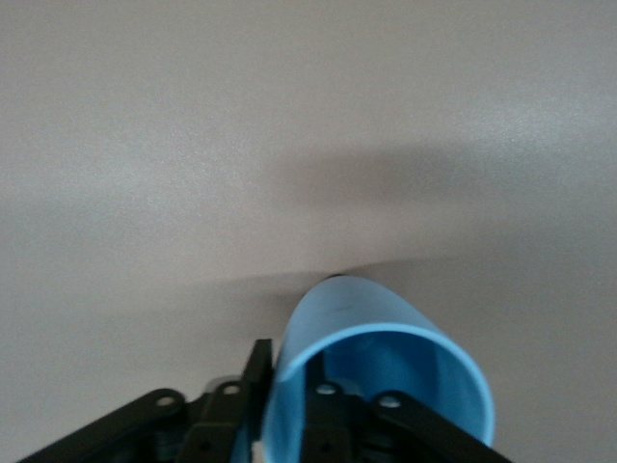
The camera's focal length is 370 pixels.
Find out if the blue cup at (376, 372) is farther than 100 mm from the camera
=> yes
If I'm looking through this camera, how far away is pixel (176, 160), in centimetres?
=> 20.1 cm
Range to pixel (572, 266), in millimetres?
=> 210 mm
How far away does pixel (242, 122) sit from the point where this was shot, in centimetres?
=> 19.8 cm
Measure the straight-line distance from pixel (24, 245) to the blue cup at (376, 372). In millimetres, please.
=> 206 mm
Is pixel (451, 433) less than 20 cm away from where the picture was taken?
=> yes
